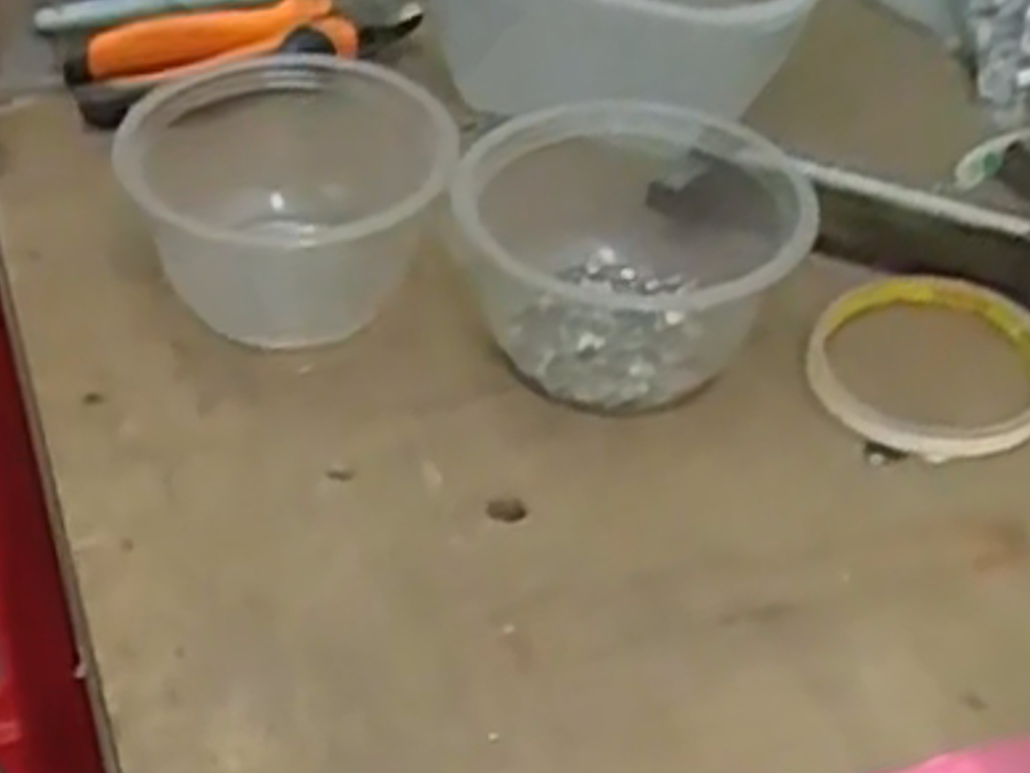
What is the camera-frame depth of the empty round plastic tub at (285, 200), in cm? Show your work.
Edge pixels: (110, 153), (460, 153)
Physical span parallel to the image plane ≈ 12.6 cm
Apparent span = 460 - 110 = 350 px
Focal length ≈ 1680 px
Depth = focal length * physical span / apparent span = 1680 * 12.6 / 350 = 60.5 cm
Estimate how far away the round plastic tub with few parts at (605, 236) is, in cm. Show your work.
Edge pixels: (450, 243), (814, 241)
Physical span parallel to the image plane ≈ 12.8 cm
Apparent span = sqrt((814 - 450)^2 + (243 - 241)^2) = 364 px
Depth = focal length * physical span / apparent span = 1680 * 12.8 / 364 = 59.1 cm
